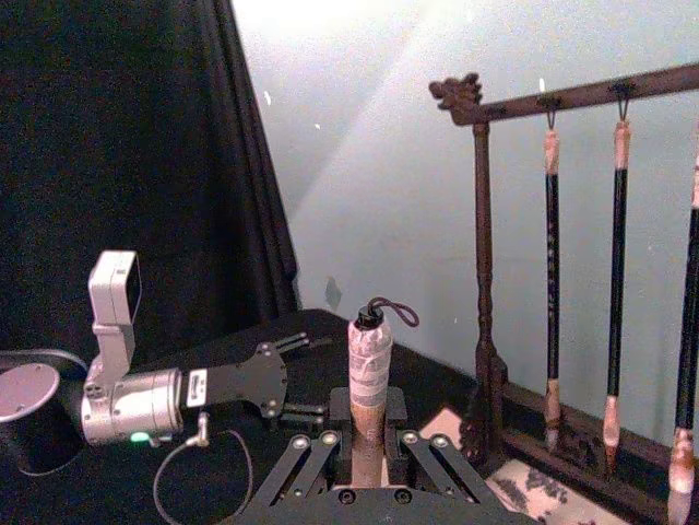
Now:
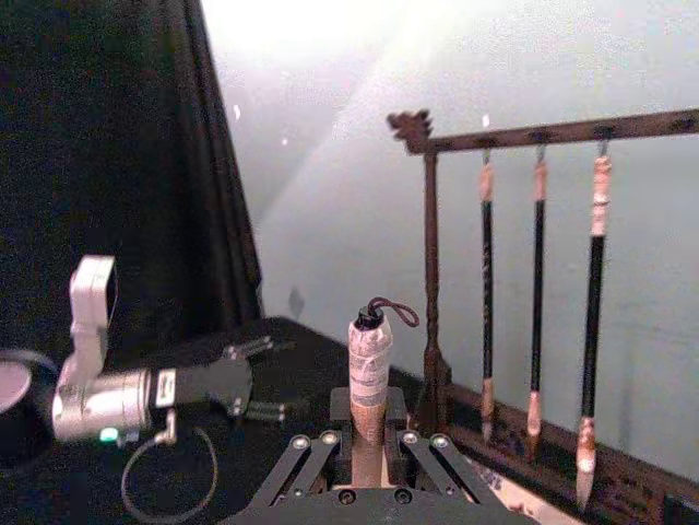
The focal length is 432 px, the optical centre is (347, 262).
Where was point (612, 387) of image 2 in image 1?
out of view
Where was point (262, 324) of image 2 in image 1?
[298, 318]
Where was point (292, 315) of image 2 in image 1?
[329, 307]
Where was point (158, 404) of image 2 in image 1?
[189, 405]
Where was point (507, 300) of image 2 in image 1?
[576, 288]
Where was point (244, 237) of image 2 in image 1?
[279, 228]
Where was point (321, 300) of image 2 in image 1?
[361, 291]
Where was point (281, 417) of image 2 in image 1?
[319, 419]
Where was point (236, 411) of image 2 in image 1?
[271, 413]
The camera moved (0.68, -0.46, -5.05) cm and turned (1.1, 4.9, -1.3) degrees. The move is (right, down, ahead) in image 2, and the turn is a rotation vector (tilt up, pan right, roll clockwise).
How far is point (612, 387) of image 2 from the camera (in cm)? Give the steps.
Same point in image 1: out of view, so can't triangulate
Depth ≈ 42.8 cm
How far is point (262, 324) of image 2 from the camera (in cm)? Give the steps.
Same point in image 1: (298, 318)
Lens distortion: small
Without the rotation = (298, 318) rotated by (-1.1, -4.9, 1.3) degrees = (259, 326)
Parallax in x = 259 − 262 = -3 px, too small to triangulate
Depth ≈ 94.8 cm
